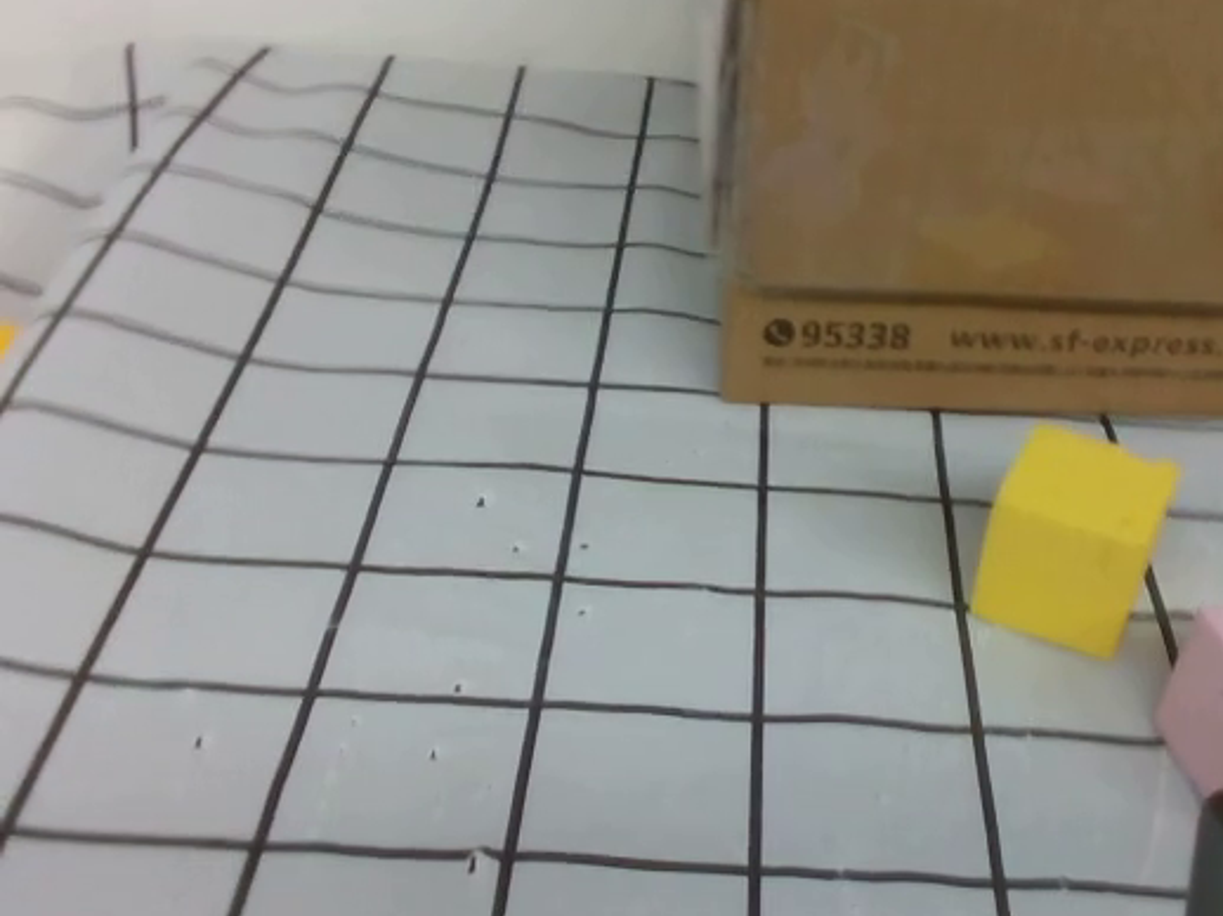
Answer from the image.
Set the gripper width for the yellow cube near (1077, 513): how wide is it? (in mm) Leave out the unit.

36

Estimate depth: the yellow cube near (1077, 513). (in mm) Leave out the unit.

321

